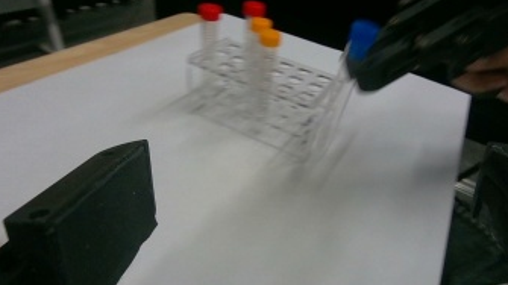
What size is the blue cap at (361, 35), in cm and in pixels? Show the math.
Actual span ≈ 2.5 cm
Edge pixels: (352, 58), (368, 20)
Span in the image = √((368 − 352)² + (58 − 20)²) = 41 px
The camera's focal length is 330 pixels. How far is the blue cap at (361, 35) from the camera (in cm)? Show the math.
Depth = focal length × actual span / span in the image = 330 × 2.5 / 41 = 20.1 cm
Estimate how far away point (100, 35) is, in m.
1.970
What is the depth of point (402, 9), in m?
0.246
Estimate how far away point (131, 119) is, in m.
0.378
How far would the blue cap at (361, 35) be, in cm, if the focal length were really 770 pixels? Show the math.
Depth = focal length × actual span / span in the image = 770 × 2.5 / 41 = 47.0 cm
